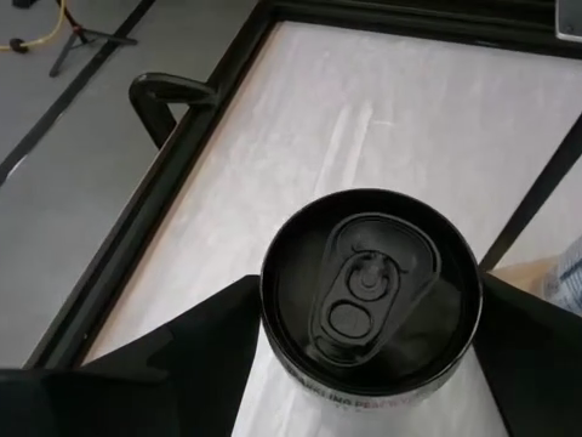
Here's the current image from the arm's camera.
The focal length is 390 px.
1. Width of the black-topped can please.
2 inches wide.
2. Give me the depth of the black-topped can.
It's about 4 inches away.
